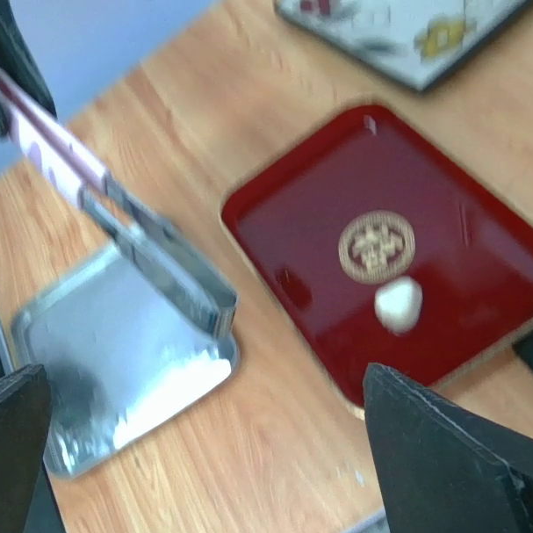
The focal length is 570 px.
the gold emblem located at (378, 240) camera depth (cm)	42.5
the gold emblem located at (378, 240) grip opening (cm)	5.5
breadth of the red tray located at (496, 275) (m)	0.165
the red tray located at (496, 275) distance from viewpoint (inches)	14.8
